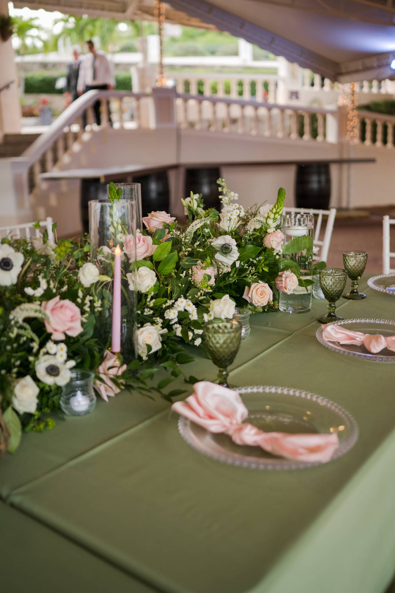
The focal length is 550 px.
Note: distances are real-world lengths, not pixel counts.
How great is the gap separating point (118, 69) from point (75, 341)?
24.4m

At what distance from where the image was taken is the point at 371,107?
12008 millimetres

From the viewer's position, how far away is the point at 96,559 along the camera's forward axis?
2.18ft

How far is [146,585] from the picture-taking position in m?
0.62

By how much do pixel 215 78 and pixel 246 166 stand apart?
4.10 meters

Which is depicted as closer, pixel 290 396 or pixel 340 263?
pixel 290 396

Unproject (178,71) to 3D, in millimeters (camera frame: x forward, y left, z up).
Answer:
(22531, 762, 9211)

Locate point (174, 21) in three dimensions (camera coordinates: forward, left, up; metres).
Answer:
(9.73, 0.41, 4.87)

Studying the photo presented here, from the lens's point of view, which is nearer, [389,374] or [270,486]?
[270,486]

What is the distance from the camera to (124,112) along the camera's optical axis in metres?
14.5

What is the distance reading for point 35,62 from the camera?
71.4ft

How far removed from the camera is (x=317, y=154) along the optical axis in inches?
337

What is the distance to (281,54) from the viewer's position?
725cm

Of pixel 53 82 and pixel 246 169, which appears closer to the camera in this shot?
pixel 246 169

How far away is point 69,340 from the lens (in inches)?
40.3

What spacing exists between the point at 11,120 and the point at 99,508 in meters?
9.91

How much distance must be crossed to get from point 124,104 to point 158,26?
29.8 ft

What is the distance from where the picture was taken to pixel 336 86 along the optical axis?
12.0 metres

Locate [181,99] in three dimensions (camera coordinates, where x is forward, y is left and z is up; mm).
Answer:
(8914, 263, 3195)

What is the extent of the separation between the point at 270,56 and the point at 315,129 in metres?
13.6

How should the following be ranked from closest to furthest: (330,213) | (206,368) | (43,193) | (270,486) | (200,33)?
(270,486) → (206,368) → (330,213) → (43,193) → (200,33)

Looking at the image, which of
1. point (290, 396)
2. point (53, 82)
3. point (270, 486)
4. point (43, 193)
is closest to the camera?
point (270, 486)

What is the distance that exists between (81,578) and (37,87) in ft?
66.4
